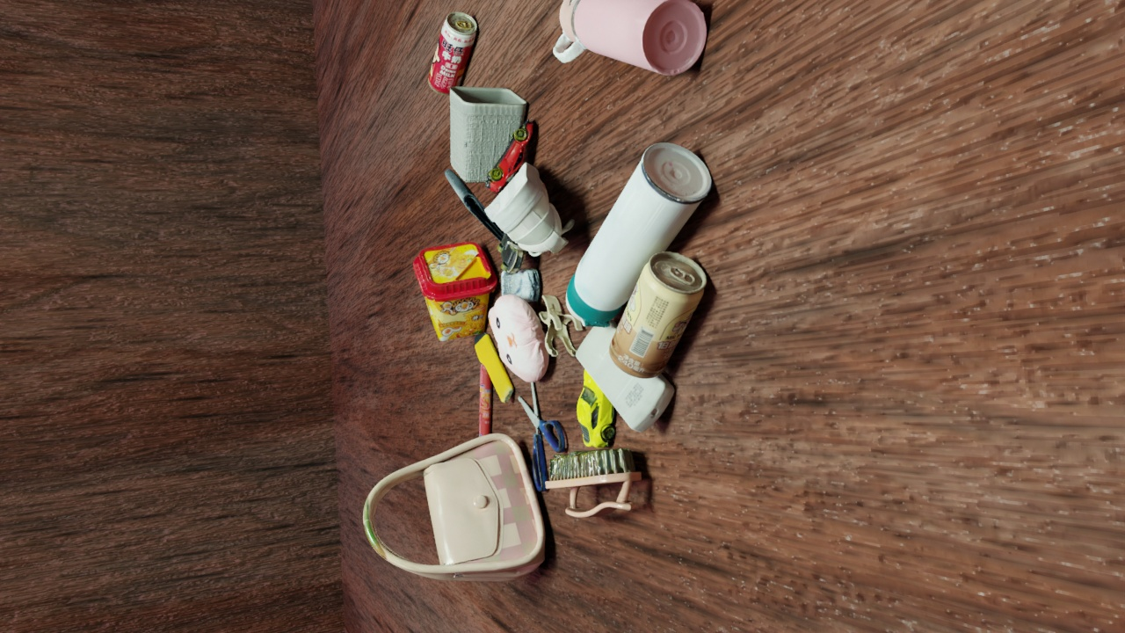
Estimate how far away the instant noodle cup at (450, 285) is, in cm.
126.0
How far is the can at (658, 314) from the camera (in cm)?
74.9
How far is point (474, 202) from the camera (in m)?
1.138
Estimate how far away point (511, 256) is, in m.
1.069
